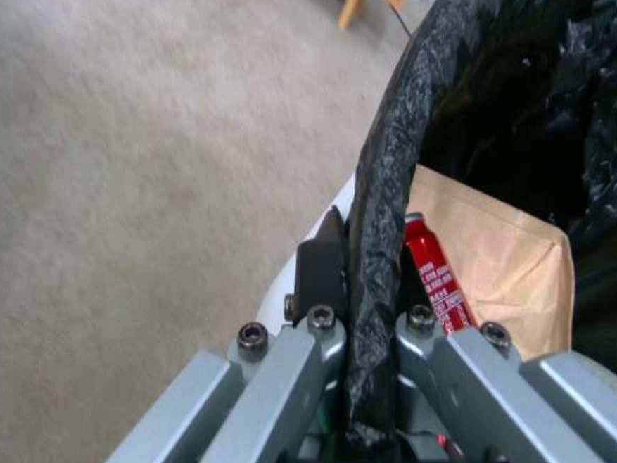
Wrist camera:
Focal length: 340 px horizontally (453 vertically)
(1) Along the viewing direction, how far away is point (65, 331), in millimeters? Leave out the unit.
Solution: 410
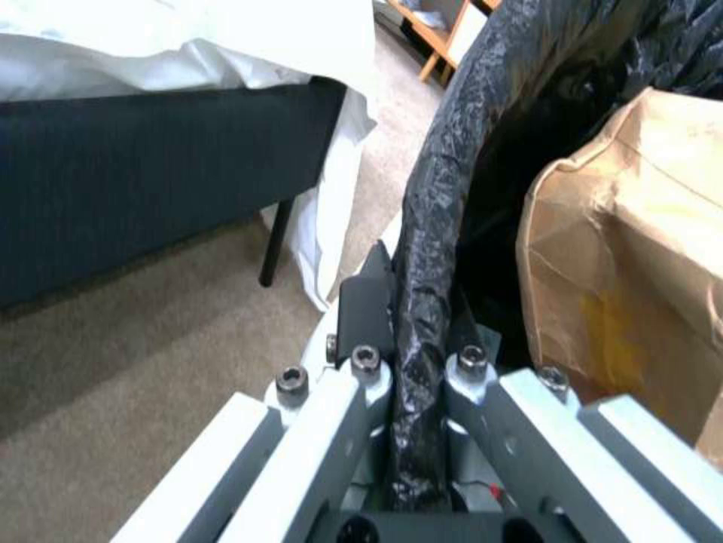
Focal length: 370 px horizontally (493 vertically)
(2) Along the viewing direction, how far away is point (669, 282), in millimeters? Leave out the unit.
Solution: 117
